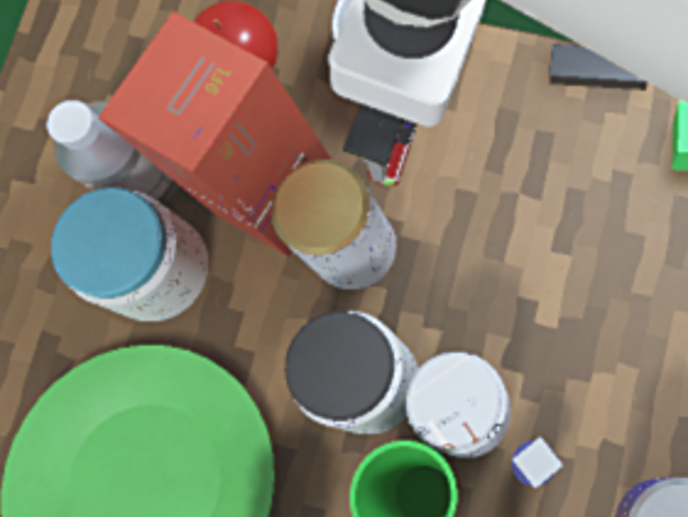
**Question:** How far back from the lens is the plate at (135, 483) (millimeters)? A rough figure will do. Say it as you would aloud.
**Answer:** seven hundred fifty millimetres

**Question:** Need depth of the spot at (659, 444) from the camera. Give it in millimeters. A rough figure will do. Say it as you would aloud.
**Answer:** six hundred eighty millimetres

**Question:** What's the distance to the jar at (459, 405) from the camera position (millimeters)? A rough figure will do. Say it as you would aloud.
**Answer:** six hundred seven millimetres

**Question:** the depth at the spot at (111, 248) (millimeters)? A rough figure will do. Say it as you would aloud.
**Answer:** six hundred ninety-seven millimetres

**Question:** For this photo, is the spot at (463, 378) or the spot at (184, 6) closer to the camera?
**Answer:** the spot at (463, 378)

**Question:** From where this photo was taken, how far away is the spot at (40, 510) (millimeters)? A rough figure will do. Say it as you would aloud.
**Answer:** seven hundred fifty-three millimetres

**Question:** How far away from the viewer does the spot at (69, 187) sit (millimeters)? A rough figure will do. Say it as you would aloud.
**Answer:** eight hundred twenty-one millimetres

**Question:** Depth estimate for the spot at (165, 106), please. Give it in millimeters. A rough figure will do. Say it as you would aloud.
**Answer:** five hundred eighty millimetres

